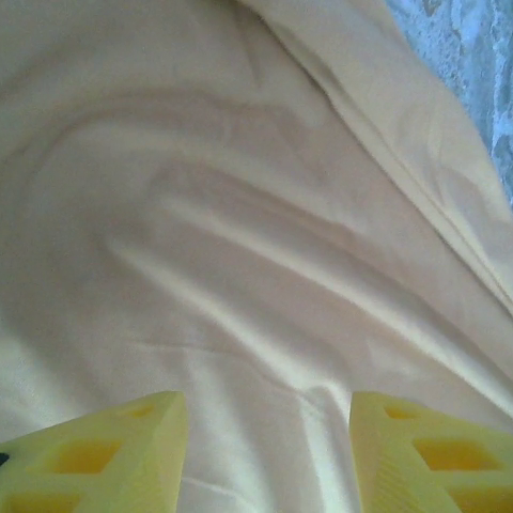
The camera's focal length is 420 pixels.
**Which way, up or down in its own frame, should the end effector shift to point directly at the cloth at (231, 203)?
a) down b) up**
b

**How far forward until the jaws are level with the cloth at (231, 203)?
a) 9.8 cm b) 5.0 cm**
b

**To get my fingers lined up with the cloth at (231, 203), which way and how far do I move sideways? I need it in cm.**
left: 1.1 cm

